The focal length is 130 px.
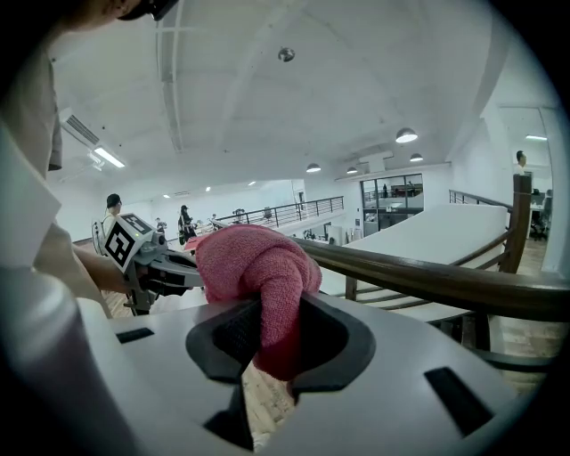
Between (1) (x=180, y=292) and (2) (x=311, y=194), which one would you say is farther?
(2) (x=311, y=194)

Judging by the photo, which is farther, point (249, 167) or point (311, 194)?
point (311, 194)

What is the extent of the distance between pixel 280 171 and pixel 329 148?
251.1 cm

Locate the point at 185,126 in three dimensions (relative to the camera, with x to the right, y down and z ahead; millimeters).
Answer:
(-2512, -2567, 2549)

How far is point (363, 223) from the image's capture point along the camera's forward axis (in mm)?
7751

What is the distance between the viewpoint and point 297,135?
428.5 centimetres

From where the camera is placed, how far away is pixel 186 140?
3.09 metres

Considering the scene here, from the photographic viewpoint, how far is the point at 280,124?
3552 millimetres

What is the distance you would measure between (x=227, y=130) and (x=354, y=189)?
7435 millimetres

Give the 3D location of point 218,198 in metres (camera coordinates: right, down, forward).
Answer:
(-3.600, -1.525, 7.045)

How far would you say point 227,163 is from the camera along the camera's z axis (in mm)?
4328

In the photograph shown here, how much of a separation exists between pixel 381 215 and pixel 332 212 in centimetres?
294.1

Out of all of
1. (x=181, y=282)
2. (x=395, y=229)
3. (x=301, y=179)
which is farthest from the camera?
(x=301, y=179)

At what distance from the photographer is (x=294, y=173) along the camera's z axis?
19.752ft

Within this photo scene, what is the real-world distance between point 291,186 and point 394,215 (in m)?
5.99

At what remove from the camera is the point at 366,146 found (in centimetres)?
516.9

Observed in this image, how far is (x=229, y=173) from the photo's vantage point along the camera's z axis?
446.6 cm

